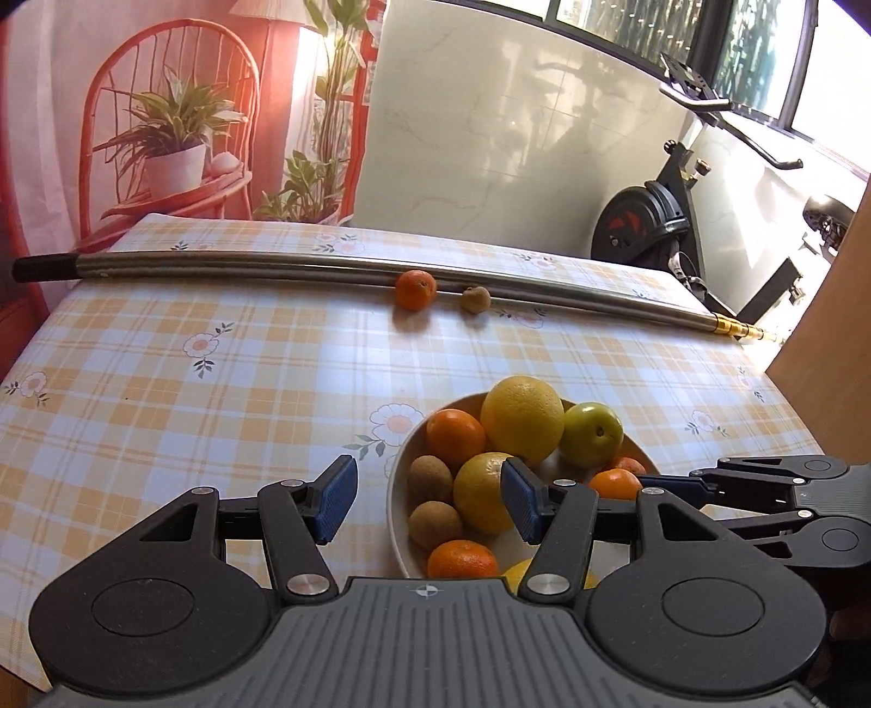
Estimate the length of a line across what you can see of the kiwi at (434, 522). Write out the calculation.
Physical size ≈ 2.8 cm
Edges: (409, 533), (458, 513)
Apparent size = sqrt((458 - 409)^2 + (533 - 513)^2) = 53 px
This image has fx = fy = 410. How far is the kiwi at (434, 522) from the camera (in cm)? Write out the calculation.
Distance = focal length * physical size / apparent size = 410 * 2.8 / 53 = 21.7 cm
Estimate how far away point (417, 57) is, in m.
1.05
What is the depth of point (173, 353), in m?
0.29
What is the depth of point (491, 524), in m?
0.21
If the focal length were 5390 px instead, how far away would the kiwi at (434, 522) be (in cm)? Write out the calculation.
Distance = focal length * physical size / apparent size = 5390 * 2.8 / 53 = 284.8 cm
